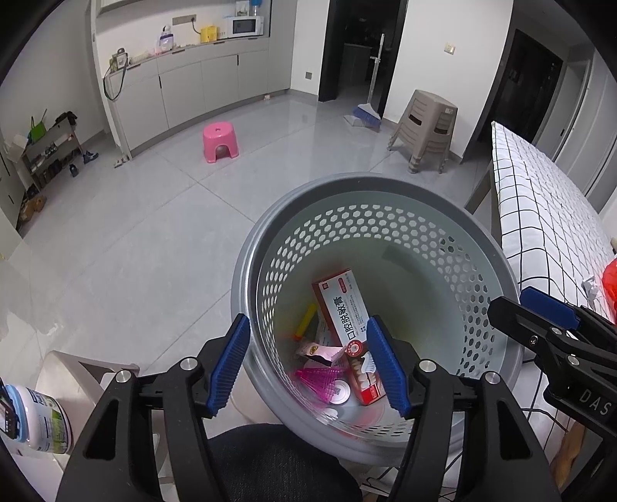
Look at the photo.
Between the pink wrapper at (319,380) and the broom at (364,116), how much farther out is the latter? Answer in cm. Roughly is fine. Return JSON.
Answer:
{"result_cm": 156}
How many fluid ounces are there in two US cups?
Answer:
Two US cups contain 16 US fluid ounces.
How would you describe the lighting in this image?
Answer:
Bright and fairly even indoor lighting
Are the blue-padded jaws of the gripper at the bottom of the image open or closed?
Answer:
The gripper is open, with a clear gap between its two jaws.
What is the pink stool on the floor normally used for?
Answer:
Sitting on
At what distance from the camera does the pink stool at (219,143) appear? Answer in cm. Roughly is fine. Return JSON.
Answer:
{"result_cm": 139}
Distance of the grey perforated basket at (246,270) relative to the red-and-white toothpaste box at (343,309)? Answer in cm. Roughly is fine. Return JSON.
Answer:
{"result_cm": 19}
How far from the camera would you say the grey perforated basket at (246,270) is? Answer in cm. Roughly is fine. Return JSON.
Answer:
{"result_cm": 16}
